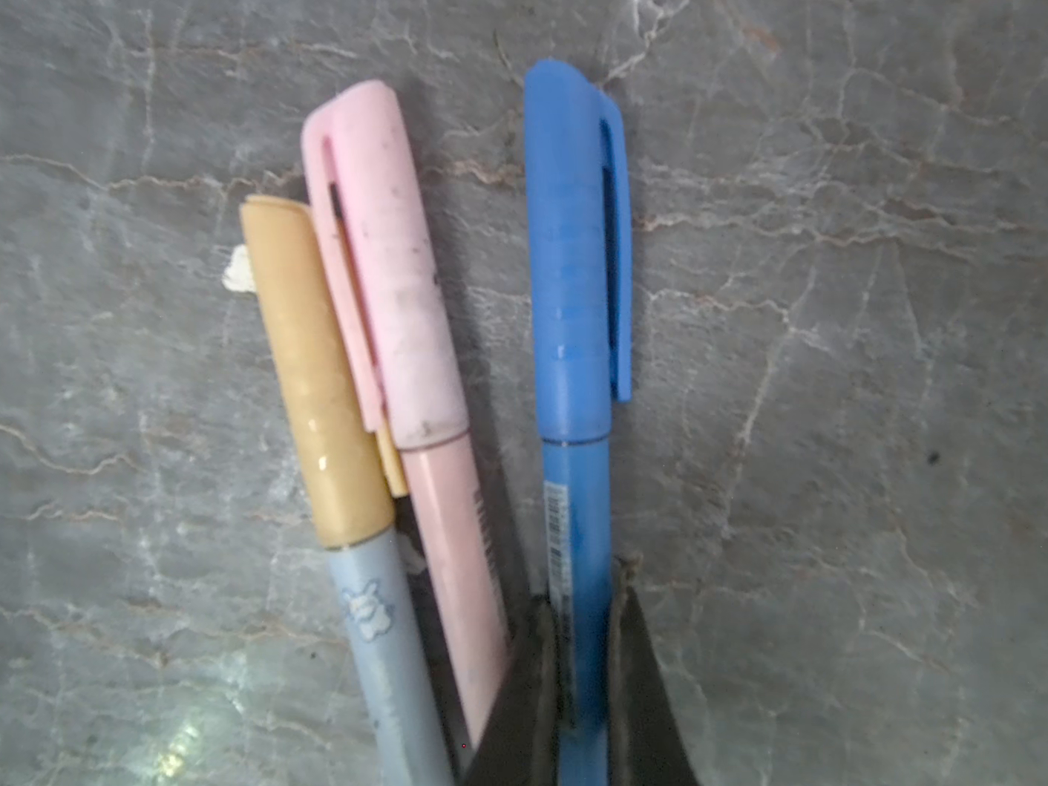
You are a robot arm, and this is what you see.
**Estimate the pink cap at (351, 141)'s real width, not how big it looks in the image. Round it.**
2 centimeters

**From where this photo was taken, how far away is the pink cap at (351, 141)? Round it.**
8 centimeters

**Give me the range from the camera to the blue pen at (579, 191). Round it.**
8 centimeters

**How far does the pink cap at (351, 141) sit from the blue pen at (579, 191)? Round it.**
4 centimeters

